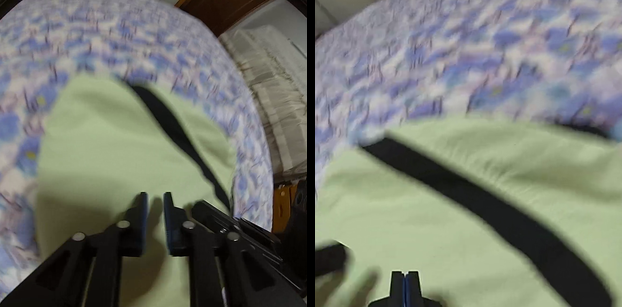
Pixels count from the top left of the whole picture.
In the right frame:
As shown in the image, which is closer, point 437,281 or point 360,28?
point 437,281

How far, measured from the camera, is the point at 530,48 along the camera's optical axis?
0.307 metres

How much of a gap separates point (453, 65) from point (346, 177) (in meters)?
0.208

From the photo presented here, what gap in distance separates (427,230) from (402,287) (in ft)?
0.272

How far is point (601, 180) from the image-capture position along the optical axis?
0.147m

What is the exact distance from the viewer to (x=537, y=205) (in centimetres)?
15.9

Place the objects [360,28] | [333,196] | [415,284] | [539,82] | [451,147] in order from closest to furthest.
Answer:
[415,284], [451,147], [333,196], [539,82], [360,28]

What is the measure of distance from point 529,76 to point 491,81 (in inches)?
1.69

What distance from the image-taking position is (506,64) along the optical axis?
11.75 inches

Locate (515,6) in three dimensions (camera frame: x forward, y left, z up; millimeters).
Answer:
(407, -100, 267)

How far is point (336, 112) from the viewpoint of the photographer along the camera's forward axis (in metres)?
0.418

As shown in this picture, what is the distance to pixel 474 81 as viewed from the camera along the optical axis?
29.4 cm

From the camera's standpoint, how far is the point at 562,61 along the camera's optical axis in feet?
0.892

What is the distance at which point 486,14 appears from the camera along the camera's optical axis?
43.0 cm

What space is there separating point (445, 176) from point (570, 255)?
103 millimetres

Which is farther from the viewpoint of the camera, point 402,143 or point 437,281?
point 402,143

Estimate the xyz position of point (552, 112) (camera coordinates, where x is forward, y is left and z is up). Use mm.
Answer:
(230, -79, 40)
